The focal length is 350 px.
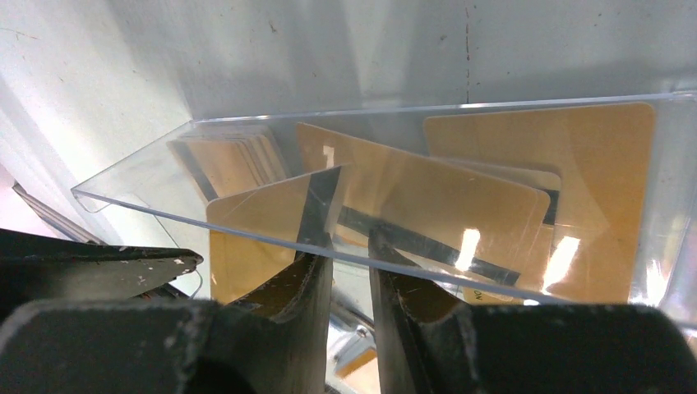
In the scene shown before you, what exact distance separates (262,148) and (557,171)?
0.111 meters

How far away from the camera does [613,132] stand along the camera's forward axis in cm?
8.2

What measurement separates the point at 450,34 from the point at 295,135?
71 mm

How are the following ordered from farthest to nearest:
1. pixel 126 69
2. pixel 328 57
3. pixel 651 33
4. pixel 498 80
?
pixel 126 69, pixel 328 57, pixel 498 80, pixel 651 33

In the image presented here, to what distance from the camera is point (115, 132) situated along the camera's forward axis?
0.239 m

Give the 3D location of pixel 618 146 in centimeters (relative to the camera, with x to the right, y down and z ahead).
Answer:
(6.4, -1.2, 8.3)

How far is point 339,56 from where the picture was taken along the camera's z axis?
0.111 m

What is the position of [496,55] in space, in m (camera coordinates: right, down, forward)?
(0.036, -0.036, 0.087)

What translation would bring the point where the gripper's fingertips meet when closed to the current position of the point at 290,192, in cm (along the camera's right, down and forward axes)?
(-2.5, -2.0, 0.2)

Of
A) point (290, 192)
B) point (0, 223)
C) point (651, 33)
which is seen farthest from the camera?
point (0, 223)

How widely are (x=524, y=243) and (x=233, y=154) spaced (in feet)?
0.411

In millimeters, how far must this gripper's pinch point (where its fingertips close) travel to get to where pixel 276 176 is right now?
42

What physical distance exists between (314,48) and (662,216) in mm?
108

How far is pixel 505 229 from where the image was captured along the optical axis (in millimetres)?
112

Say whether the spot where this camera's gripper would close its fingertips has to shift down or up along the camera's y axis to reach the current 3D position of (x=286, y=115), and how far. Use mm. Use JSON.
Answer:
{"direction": "up", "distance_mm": 50}

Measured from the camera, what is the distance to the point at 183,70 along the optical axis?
15.7cm

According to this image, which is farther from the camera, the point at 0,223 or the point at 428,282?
the point at 0,223

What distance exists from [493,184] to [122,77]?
7.75 inches

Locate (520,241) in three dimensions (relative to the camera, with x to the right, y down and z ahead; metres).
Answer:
(0.053, 0.014, 0.111)

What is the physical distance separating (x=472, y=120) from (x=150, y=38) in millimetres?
144

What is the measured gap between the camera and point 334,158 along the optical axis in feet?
0.444

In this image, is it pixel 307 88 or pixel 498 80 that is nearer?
pixel 498 80

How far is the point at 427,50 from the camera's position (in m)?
0.096

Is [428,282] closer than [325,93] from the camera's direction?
Yes

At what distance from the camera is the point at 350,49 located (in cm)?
10.8

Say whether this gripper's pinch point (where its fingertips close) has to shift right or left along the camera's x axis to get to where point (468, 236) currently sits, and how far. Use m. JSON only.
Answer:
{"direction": "right", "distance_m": 0.040}

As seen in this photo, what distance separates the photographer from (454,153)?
4.27 inches
